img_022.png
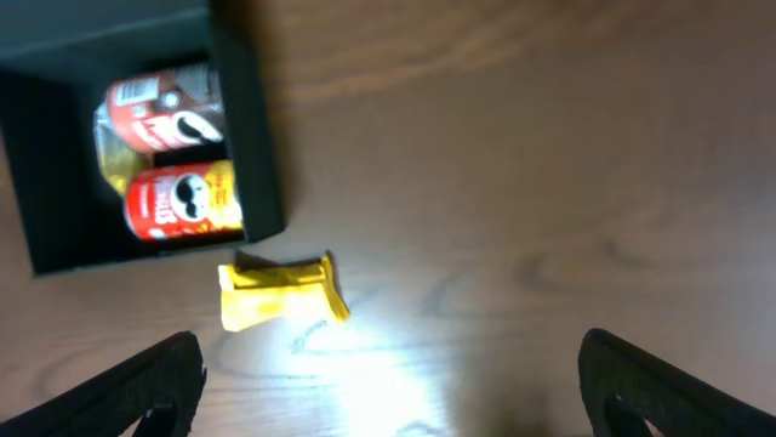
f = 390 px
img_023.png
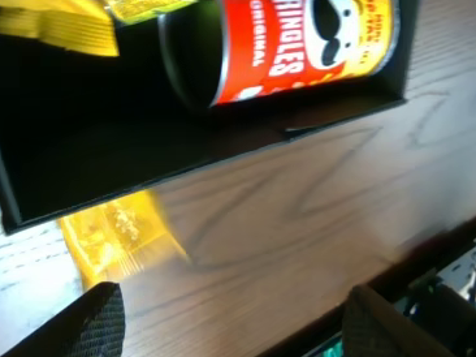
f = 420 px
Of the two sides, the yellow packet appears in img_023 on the left.
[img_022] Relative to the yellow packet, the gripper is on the right.
